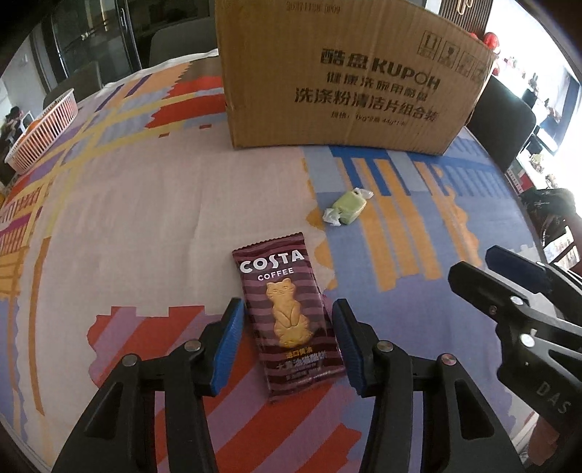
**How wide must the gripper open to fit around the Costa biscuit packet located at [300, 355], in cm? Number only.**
4.1

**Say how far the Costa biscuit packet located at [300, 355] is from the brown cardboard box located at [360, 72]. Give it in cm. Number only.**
18.9

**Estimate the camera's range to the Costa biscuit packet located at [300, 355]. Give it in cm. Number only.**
10.8

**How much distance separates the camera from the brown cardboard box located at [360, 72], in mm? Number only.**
119

